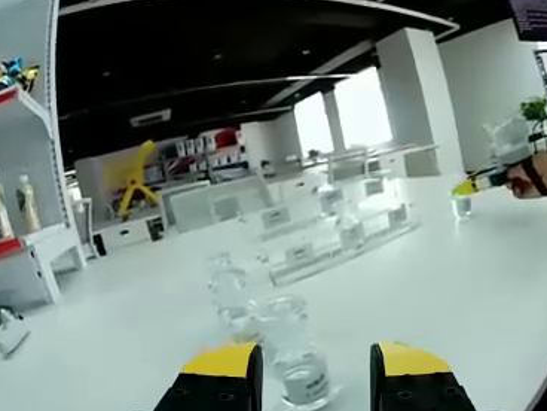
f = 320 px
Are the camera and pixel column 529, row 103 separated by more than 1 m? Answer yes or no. yes
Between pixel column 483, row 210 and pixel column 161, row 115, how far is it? Just about 5.81 m.
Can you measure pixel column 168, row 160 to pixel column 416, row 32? approx 4.88 m
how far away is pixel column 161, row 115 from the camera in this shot About 5.50 m from the camera.
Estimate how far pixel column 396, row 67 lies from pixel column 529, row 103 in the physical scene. Estimated: 2.57 m.
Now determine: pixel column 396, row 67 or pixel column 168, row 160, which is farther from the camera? My answer is pixel column 168, row 160.
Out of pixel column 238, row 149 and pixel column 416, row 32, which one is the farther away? pixel column 238, row 149
